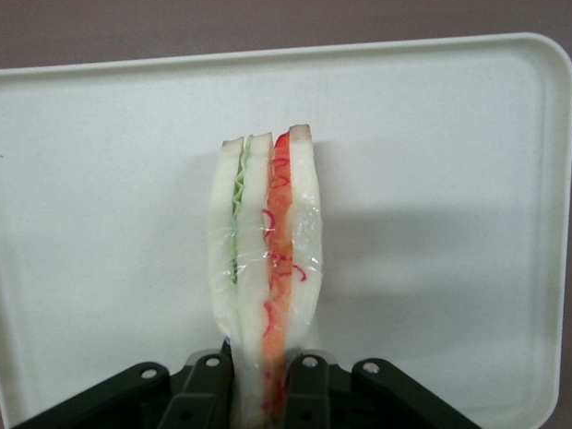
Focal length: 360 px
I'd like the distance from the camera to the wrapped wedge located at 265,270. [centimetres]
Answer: That's 14.1 centimetres.
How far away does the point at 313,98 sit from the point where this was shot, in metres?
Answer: Depth: 0.221 metres.
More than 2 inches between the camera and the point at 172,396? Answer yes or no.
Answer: Yes
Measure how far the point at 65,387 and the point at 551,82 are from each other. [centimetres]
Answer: About 37.9 centimetres.
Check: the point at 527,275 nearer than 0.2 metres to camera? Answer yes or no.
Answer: No
